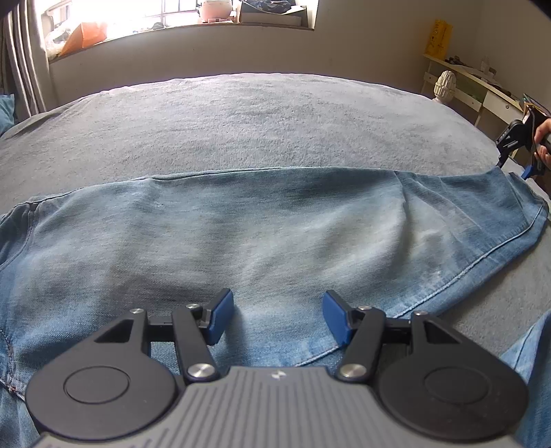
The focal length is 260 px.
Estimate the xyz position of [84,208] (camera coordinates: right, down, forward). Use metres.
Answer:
(-0.161, -0.023, 0.170)

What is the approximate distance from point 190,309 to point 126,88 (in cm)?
63.4

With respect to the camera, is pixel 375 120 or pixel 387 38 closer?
pixel 375 120

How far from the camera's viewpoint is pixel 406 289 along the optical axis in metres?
0.166

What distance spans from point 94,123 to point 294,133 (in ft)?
1.147

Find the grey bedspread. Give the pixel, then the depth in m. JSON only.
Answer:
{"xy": [240, 116], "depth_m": 0.343}

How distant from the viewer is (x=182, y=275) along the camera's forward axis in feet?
0.510

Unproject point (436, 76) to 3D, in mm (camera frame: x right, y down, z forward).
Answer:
(972, -970, 1115)

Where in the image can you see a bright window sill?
(179, 24)

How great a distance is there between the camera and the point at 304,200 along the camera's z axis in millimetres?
221

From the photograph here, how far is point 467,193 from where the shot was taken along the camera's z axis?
27.3cm

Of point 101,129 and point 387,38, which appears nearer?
point 101,129

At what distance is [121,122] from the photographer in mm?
326

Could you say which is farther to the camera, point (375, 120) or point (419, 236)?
point (375, 120)

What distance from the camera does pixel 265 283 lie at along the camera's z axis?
0.535 ft

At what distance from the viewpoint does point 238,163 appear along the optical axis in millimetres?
257

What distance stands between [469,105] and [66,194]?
1564 mm

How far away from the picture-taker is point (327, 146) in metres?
0.302

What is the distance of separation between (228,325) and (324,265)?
7.8cm
